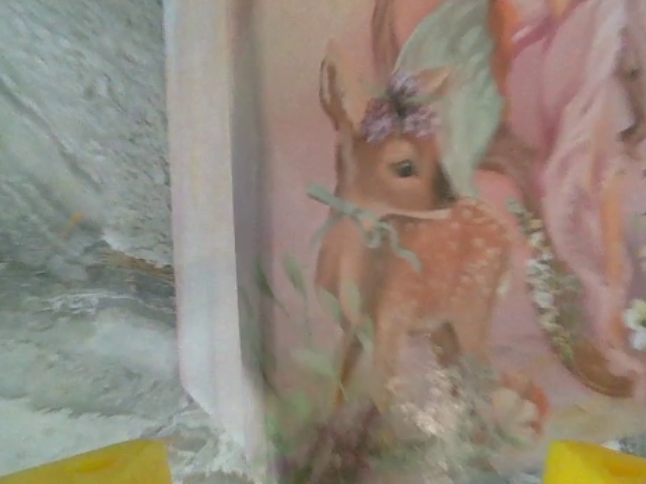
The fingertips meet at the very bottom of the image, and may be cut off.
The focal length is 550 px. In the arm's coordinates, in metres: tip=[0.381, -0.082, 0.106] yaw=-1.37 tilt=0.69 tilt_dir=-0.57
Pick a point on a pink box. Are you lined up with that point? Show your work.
Pink box: pixel (455, 182)
Where the gripper would land if it went straight down: (335, 459)
Offset right in the image ≈ 0.027 m
Offset up in the image ≈ 0.053 m
Image right, in the arm's axes = (cos(yaw), sin(yaw)) = (cos(-1.37), sin(-1.37)) = (0.199, -0.980)
Image up, in the arm's axes = (-sin(yaw), cos(yaw)) = (0.980, 0.199)
Move = offset right × image right + offset up × image up = 0.027 × (0.199, -0.980) + 0.053 × (0.980, 0.199) = (0.057, -0.016) m
Target = tip + move = (0.381, -0.082) + (0.057, -0.016) = (0.438, -0.098) m
Distance to move = √(0.057² + (-0.016)²) = 0.059 m
Lined up (within 0.02 m)? 0.059 ≥ 0.02, so no
